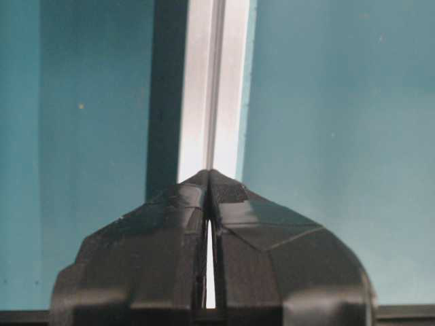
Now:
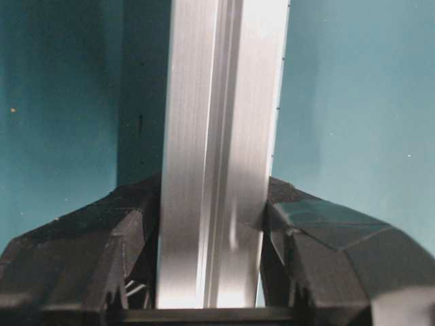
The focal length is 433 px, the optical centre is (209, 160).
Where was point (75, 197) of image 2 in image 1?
[119, 162]
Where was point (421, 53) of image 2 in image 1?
[338, 70]
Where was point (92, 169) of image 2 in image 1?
[130, 144]
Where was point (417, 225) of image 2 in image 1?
[341, 181]
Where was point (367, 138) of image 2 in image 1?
[305, 124]
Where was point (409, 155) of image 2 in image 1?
[333, 135]
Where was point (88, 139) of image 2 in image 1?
[128, 125]
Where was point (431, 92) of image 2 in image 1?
[345, 94]
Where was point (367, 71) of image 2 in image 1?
[303, 81]
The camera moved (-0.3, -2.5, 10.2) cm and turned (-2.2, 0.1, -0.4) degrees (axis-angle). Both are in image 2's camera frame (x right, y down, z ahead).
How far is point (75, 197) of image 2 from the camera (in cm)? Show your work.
In image 1: (119, 162)
Lens distortion: small
With the camera's turn undone = (119, 162) rotated by (2.2, -0.1, 0.4) degrees = (118, 145)
Parallax in y = 145 − 197 = -52 px
Pixels from centre = 145 − 160 = -15 px
Depth = (focal length × move down − pixels from centre × move ahead) ÷ parallax = (433 × (-2.5) − (-15) × 10.2) ÷ (-52) = (-1082.5 − (-153)) ÷ (-52) = -929.5 ÷ (-52) = 17.9 cm
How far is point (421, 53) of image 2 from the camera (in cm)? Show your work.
In image 1: (338, 70)
Lens distortion: small
With the camera's turn undone = (338, 70) rotated by (2.2, -0.1, 0.4) degrees = (339, 53)
Parallax in x = 339 − 421 = -82 px
Pixels from centre = 339 − 209 = 130 px
Depth = (focal length × move right − pixels from centre × move ahead) ÷ parallax = (433 × (-0.3) − 130 × 10.2) ÷ (-82) = (-129.9 − 1326) ÷ (-82) = -1455.9 ÷ (-82) = 17.8 cm
